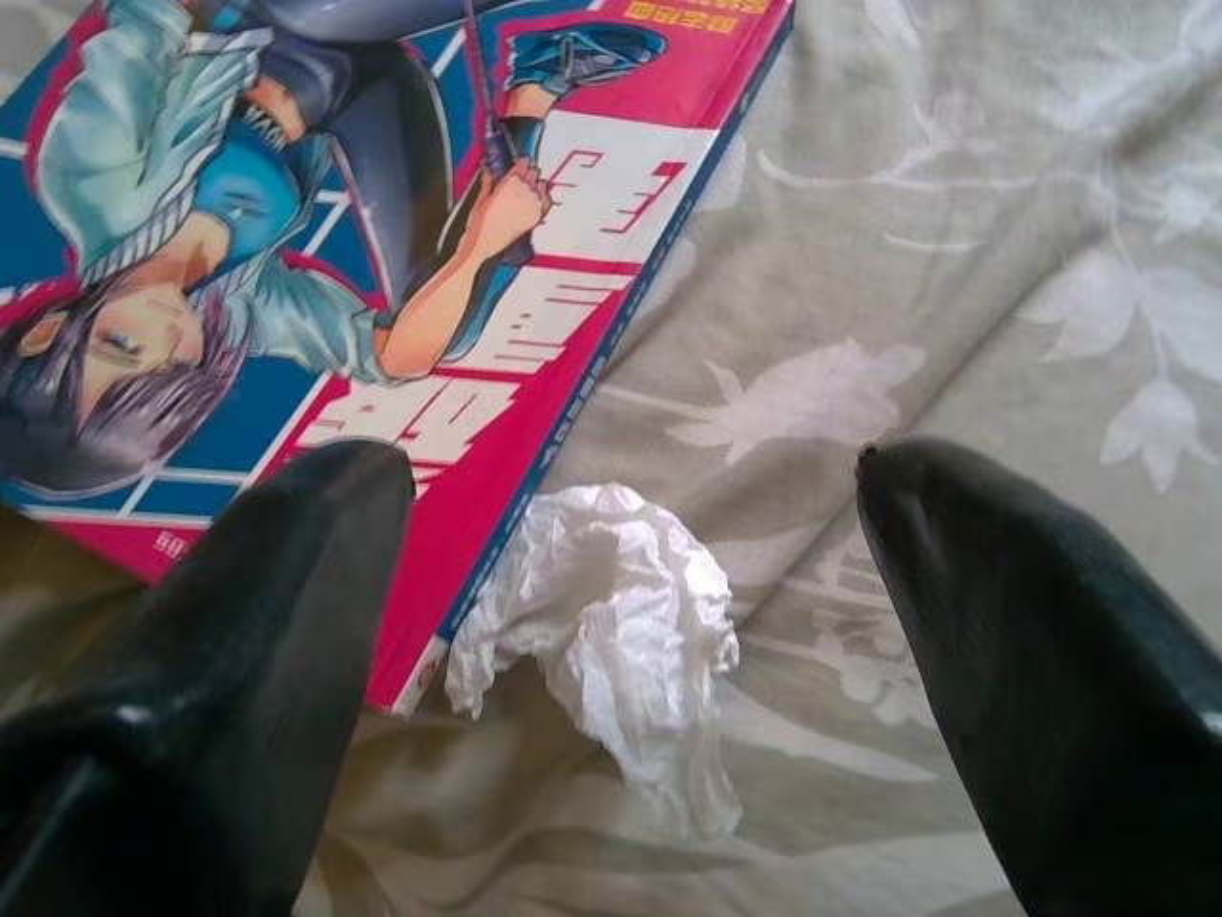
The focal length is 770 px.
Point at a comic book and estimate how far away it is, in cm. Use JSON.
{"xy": [365, 287], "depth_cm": 17.2}
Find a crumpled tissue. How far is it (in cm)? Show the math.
Position in the image: (606, 640)
Opposite edges: (591, 739), (696, 540)
Size in pixels = √((696 - 591)² + (739 - 540)²) = 225 px
Real size ≈ 4.9 cm
Distance from the camera = focal length · real size / size in pixels = 770 · 4.9 / 225 = 16.8 cm
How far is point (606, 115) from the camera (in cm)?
19.1
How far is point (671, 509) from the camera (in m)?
0.175
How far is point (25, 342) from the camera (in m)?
0.161
